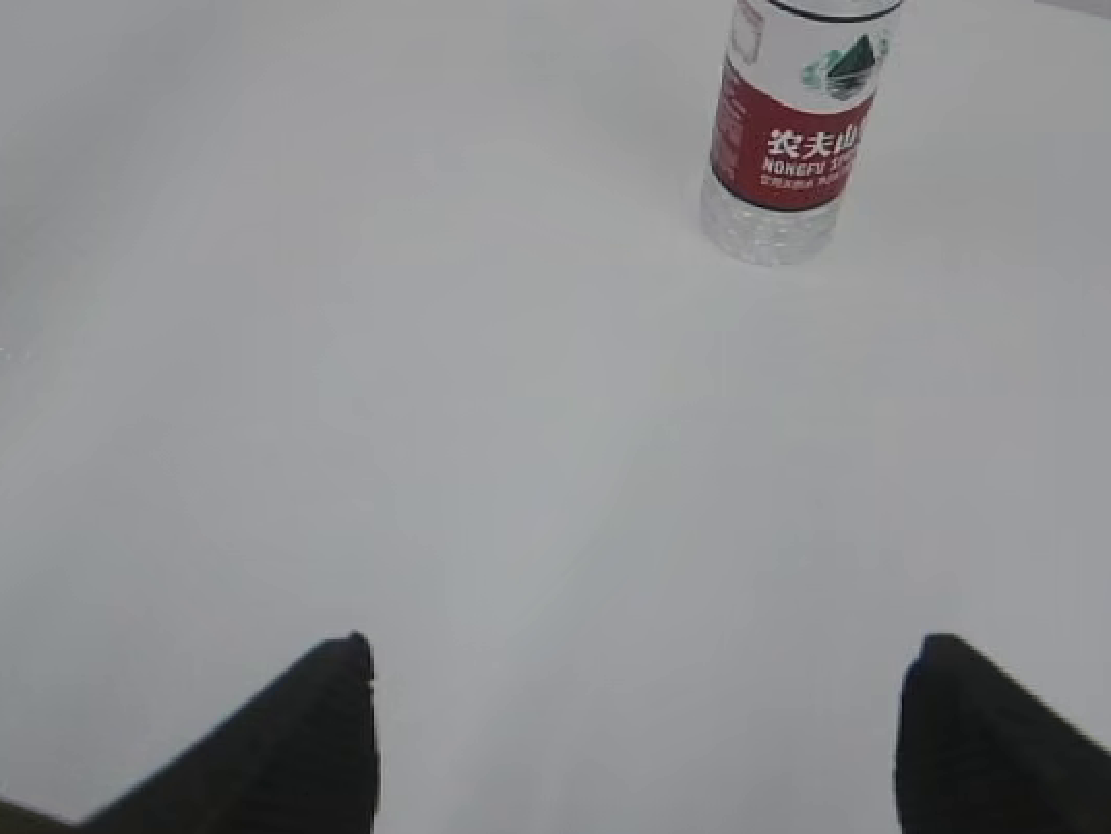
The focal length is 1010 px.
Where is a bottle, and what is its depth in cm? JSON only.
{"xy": [797, 131], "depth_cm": 40.0}
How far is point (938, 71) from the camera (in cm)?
55.3
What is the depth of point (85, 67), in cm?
49.8
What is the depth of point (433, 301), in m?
0.435
